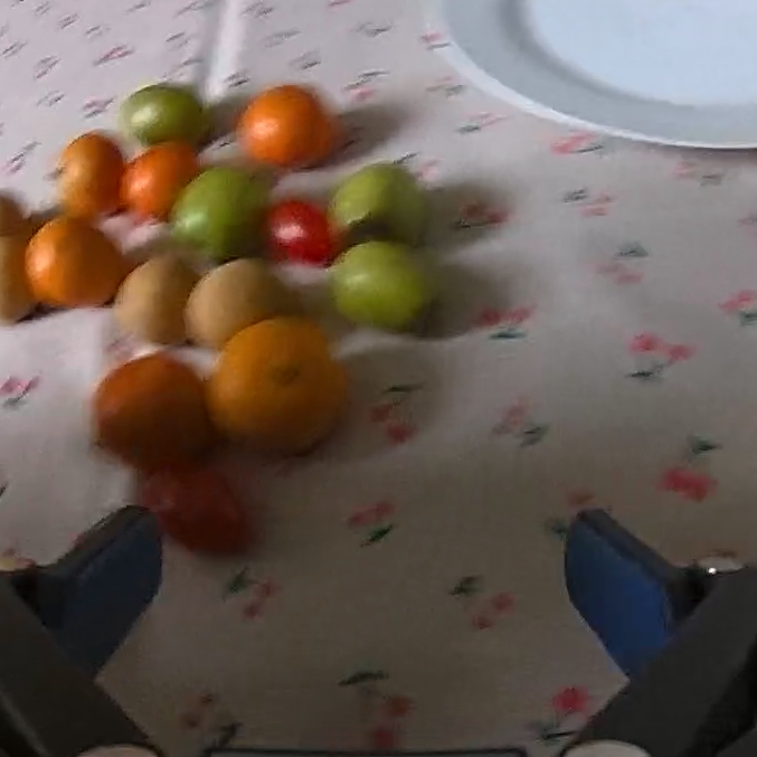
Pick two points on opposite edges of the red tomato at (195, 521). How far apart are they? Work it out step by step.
Actual size ≈ 2.1 cm
Edge pixels: (195, 467), (195, 551)
Size in the image = 551 − 467 = 84 px
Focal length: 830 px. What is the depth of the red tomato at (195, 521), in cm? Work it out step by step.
Depth = focal length × actual size / size in the image = 830 × 2.1 / 84 = 20.8 cm
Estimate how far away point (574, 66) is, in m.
0.293
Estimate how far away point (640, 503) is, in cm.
18.5
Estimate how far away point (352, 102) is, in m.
0.311
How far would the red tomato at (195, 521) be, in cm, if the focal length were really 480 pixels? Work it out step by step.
Depth = focal length × actual size / size in the image = 480 × 2.1 / 84 = 12.0 cm
